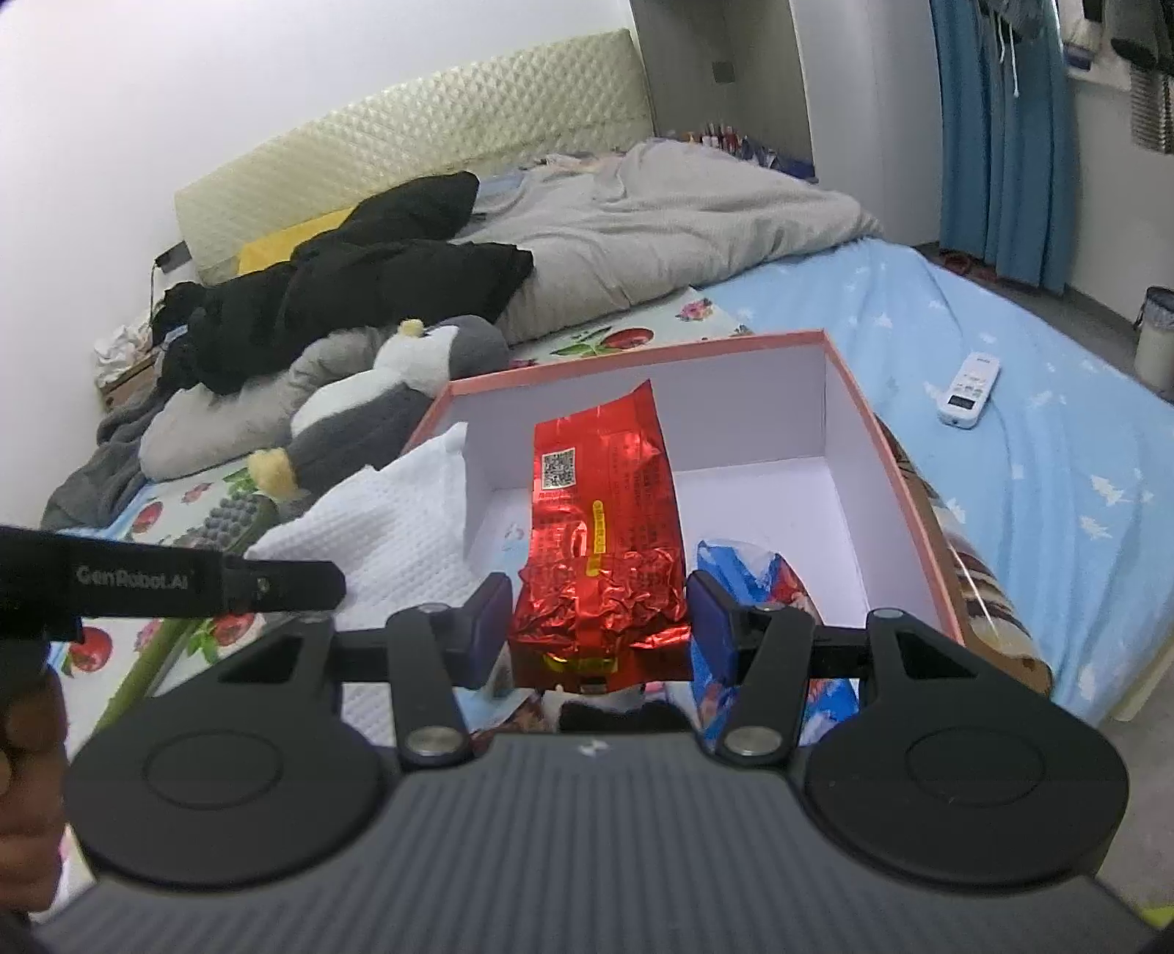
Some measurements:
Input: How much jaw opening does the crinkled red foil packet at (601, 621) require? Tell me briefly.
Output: 4.7 centimetres or so.
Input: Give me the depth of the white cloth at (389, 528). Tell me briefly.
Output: Estimated at 21.6 centimetres.
